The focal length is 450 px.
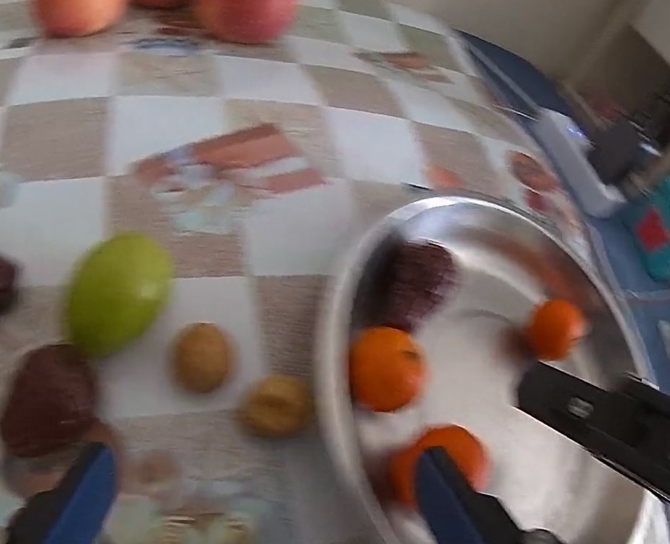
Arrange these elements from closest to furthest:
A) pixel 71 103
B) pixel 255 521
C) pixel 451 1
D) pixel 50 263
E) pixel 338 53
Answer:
pixel 255 521 → pixel 50 263 → pixel 71 103 → pixel 338 53 → pixel 451 1

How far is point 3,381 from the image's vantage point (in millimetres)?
134

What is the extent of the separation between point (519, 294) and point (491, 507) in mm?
207

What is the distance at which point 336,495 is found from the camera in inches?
6.45

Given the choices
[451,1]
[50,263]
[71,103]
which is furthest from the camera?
[451,1]

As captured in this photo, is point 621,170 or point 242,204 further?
point 621,170

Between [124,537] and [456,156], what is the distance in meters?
0.300

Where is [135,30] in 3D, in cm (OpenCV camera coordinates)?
(-14.1, -19.0, 27.9)

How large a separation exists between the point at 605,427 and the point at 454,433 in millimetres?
67

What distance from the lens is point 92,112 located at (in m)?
0.214

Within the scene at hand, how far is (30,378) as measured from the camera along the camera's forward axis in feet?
0.389

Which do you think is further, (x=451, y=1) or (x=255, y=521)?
(x=451, y=1)

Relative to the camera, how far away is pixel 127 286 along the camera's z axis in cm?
14.5

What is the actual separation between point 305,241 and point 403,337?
0.236 ft

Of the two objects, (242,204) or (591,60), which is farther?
(591,60)

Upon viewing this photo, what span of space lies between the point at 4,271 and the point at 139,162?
0.305ft

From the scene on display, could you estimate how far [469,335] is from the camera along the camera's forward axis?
234 mm

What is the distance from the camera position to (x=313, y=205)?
23.5cm

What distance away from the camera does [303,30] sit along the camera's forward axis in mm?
355

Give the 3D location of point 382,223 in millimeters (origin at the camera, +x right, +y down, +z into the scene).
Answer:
(22, -22, 204)

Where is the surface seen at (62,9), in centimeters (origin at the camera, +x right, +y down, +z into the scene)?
(-17.2, -18.8, 22.4)

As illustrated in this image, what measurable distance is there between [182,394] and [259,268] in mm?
70

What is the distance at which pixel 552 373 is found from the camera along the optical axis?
0.154 meters
